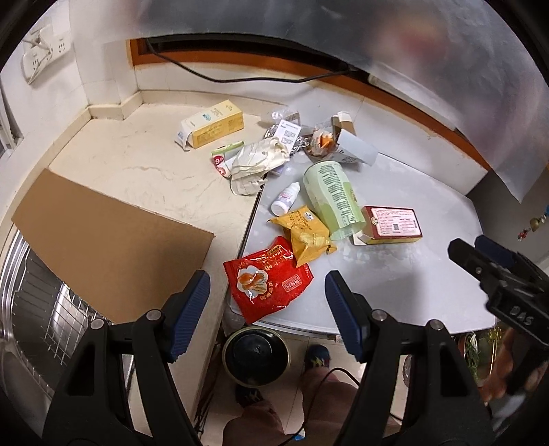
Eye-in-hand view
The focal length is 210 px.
Query: Could you tell me how far apart the red snack packet located at x=266, y=278 and the yellow packet located at x=304, y=233 really are, in cm? No need to be exact.
Result: 7cm
Query: Is the red box located at x=392, y=224 or the yellow packet located at x=304, y=233 the nearer one?
Result: The yellow packet
Query: Can you see whether pixel x=347, y=91 or the red snack packet located at x=266, y=278 is farther from the camera?
Result: Pixel x=347, y=91
Query: What's the distance to pixel x=352, y=332 from the camera position, in cm? No need to be exact.
Result: 7cm
Query: please estimate depth for the small white bottle located at x=284, y=198
Answer in cm. No need to be exact.
Result: 31cm
Query: How much farther from the camera is the yellow carton located at x=212, y=124 than the cardboard sheet located at x=106, y=236, in cm? No need to be exact.
Result: 12cm
Query: Depth estimate for pixel x=242, y=134, please. Answer in cm. No need to be exact.
Result: 41cm
Query: Given pixel x=303, y=36 and pixel x=234, y=120, return the one closer to the camera.
Result: Pixel x=303, y=36
